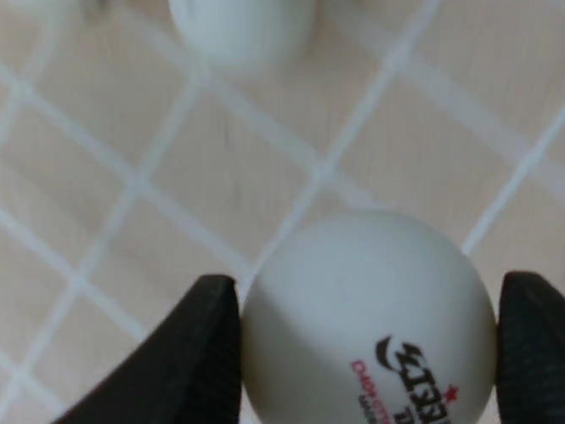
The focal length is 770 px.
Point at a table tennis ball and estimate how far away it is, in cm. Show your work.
Location: (368, 316)
Edge pixels: (242, 317), (493, 317)
Size in the image = 493 - 242 = 251 px
Physical size ≈ 3.6 cm
Depth = focal length × physical size / size in the image = 770 × 3.6 / 251 = 11.0 cm
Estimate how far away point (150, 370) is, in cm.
8.7
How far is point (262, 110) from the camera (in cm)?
23.5
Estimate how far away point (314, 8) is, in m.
0.21
